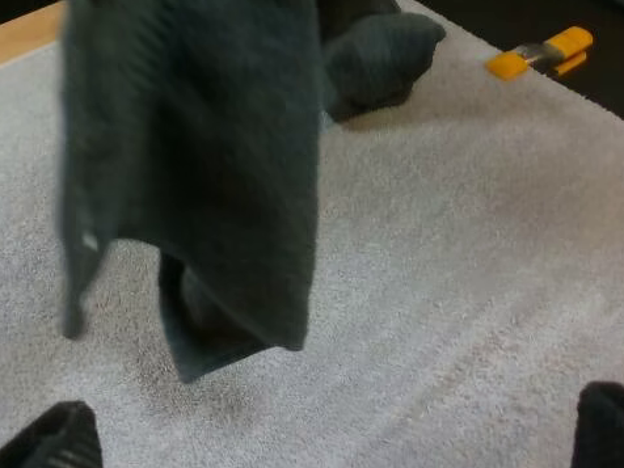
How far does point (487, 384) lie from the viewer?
47.7cm

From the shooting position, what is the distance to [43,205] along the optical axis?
53.3 cm

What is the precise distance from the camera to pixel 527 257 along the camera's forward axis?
545 millimetres

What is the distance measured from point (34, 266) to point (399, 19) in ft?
1.053

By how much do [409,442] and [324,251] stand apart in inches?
5.64

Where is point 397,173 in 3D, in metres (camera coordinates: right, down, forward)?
(0.063, -0.044, 0.586)

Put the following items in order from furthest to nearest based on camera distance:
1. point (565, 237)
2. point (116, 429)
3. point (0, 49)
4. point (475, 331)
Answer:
point (0, 49) → point (565, 237) → point (475, 331) → point (116, 429)

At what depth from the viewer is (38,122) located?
1.915 ft

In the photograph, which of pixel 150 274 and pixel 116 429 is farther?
pixel 150 274

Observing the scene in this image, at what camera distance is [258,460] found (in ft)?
1.415

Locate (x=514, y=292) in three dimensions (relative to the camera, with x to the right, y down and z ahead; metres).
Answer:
(0.132, 0.039, 0.524)

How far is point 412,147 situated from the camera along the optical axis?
0.606 meters

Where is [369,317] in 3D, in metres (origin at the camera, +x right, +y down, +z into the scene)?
(0.036, 0.053, 0.499)

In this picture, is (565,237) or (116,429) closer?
(116,429)

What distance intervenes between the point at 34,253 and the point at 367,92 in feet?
0.910

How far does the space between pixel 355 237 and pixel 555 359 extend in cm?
14.9

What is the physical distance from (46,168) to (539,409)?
36.1cm

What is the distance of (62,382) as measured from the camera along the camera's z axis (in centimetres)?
45.0

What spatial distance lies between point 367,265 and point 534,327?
4.42 inches

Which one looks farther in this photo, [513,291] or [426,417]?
[513,291]

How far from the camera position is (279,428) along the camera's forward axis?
445mm

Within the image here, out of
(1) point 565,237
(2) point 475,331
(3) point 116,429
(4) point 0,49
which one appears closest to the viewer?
(3) point 116,429

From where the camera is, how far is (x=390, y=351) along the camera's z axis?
0.485m
